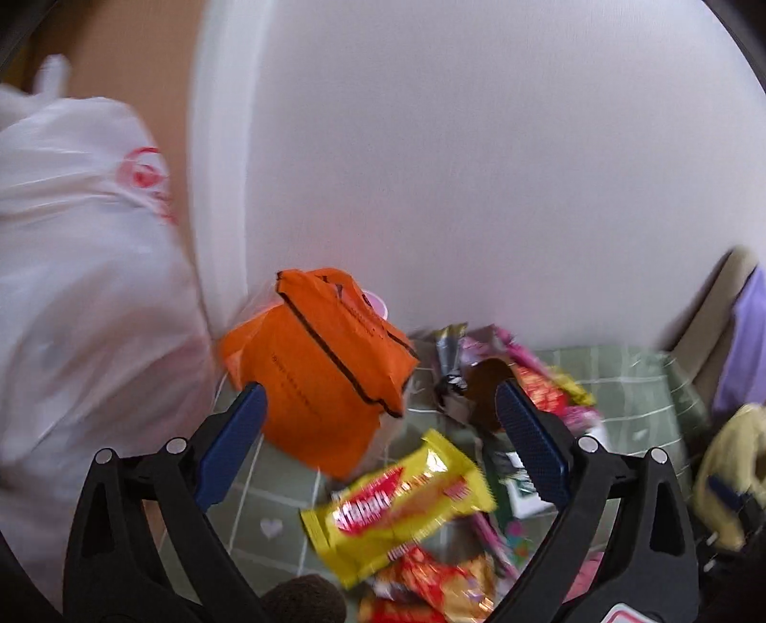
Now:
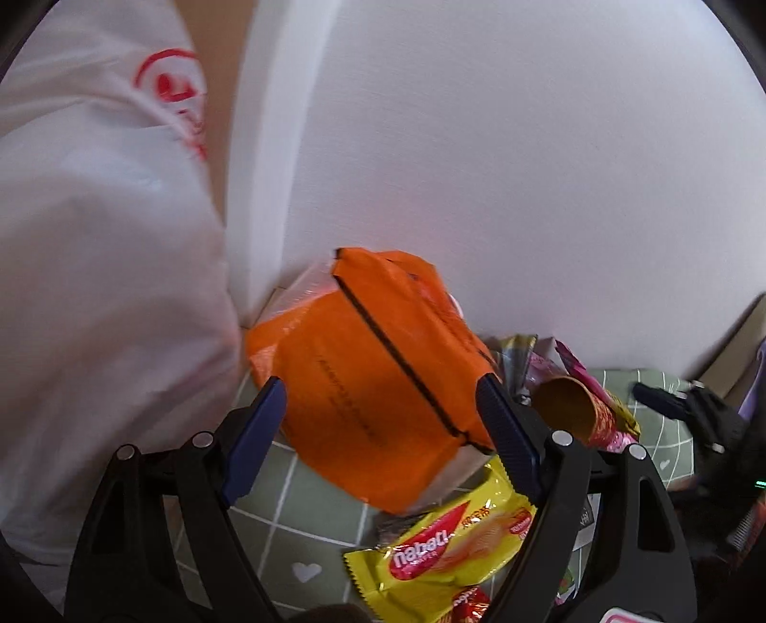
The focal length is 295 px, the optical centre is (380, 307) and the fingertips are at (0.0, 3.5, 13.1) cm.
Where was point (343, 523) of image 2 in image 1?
[300, 487]
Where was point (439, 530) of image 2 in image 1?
[378, 492]
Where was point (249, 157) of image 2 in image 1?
[205, 213]
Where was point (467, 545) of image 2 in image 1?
[405, 506]
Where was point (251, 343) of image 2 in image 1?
[224, 349]
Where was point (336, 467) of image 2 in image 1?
[289, 438]
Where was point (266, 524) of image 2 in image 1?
[239, 489]
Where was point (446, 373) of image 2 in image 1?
[362, 357]
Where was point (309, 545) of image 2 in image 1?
[273, 506]
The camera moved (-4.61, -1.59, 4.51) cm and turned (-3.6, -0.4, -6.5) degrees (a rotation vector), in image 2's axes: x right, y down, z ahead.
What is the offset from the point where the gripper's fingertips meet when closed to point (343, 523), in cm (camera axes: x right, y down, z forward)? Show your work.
In image 1: (300, 487)
Lens distortion: too large to triangulate
Depth by eye ≈ 13.4 cm
Right of the camera ≈ -2.1 cm
Down from the camera ≈ 12.2 cm
From the fingertips = (right, down, depth) - fingertips = (-2.1, 12.2, 13.4) - (0.0, 3.5, 13.1) = (-2.1, 8.7, 0.3) cm
Between the fingers? no
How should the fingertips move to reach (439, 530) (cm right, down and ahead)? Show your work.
In image 1: (378, 492)
Lens distortion: too large to triangulate
Depth by eye ≈ 12.6 cm
Right of the camera ≈ 3.3 cm
Down from the camera ≈ 12.3 cm
From the fingertips = (right, down, depth) - fingertips = (3.3, 12.3, 12.6) - (0.0, 3.5, 13.1) = (3.3, 8.8, -0.5) cm
Between the fingers? no
